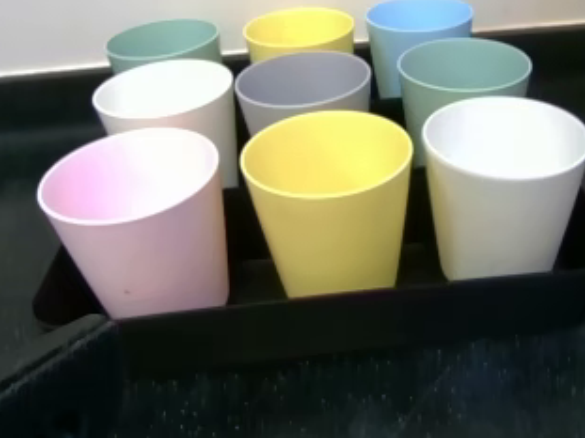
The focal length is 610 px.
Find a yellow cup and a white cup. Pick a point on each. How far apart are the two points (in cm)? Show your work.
Yellow cup: pixel (324, 160), depth ≈ 30.2 cm
White cup: pixel (508, 145), depth ≈ 29.7 cm
Gap across the image ≈ 9.0 cm
Depth gap = 30.2 - 29.7 = 0.5 cm
Distance = √(gap across the image² + depth gap²) = √(9.0² + 0.5²) = 9.0 cm
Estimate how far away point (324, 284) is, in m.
0.273
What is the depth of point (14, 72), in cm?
46.6
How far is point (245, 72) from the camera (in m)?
0.345
